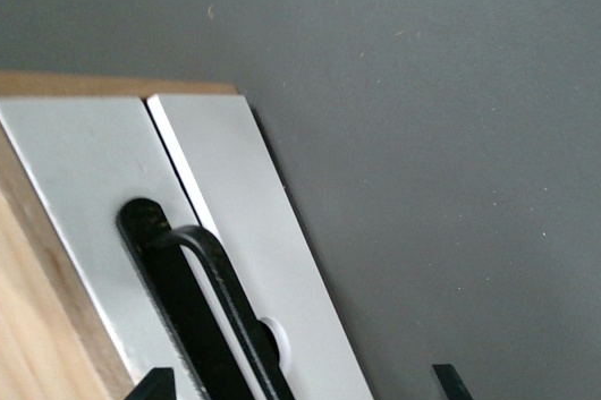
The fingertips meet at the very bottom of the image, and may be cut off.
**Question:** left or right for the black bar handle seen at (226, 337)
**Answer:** The answer is left.

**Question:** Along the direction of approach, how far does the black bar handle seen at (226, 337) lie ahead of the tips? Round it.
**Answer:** 7cm along the approach axis.

